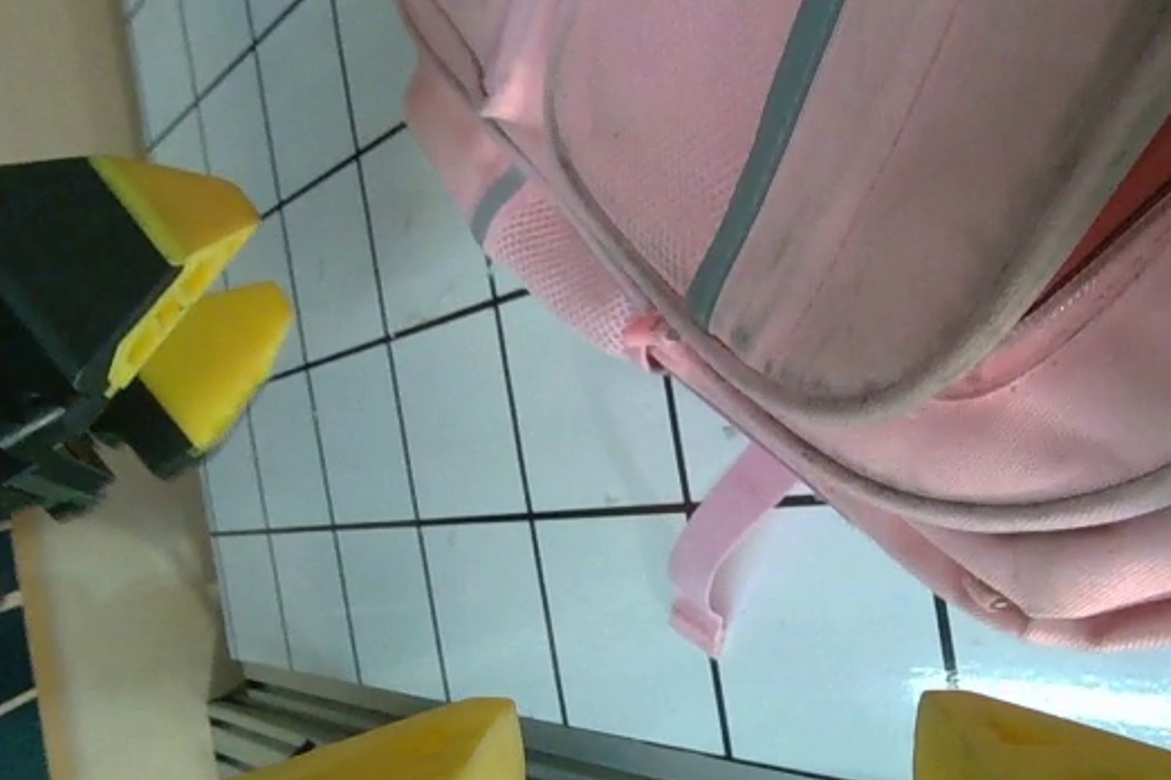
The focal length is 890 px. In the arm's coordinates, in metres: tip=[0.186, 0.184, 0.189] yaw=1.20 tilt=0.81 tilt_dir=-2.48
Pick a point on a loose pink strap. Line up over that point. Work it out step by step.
Loose pink strap: at (730, 541)
Spot straight below the gripper: (1072, 553)
Gap right in the image ≈ -0.149 m
Gap up in the image ≈ -0.032 m
Image right, in the arm's axes = (cos(yaw), sin(yaw)) = (cos(1.20), sin(1.20)) = (0.362, 0.932)
Image up, in the arm's axes = (-sin(yaw), cos(yaw)) = (-0.932, 0.362)
Move = gap right × image right + gap up × image up = -0.149 × (0.362, 0.932) + (-0.032) × (-0.932, 0.362) = (-0.024, -0.150) m
Goal = tip + move = (0.186, 0.184) + (-0.024, -0.150) = (0.162, 0.034) m
Length of the move = √((-0.024)² + (-0.150)²) = 0.152 m
Lined up before moving (within 0.02 m)? 0.152 ≥ 0.02, so no
